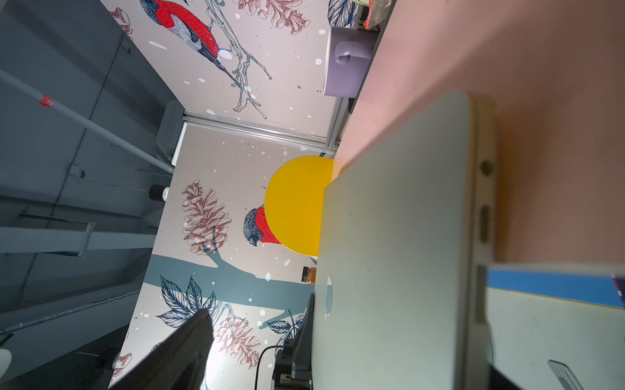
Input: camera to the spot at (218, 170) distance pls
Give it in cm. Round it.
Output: 77 cm
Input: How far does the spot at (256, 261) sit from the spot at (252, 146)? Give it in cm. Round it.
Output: 37 cm
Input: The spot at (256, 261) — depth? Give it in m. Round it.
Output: 0.73 m
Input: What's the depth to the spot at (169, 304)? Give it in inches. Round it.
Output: 27 in
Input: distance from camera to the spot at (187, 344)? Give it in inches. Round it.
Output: 3 in
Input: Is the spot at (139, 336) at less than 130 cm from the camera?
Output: Yes
